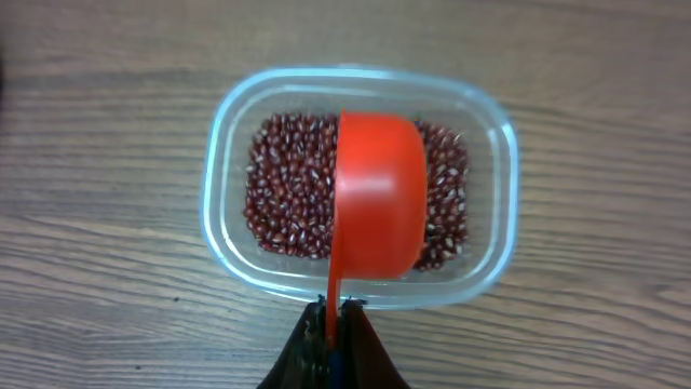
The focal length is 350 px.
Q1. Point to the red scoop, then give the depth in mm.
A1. 378,195, 110 millimetres

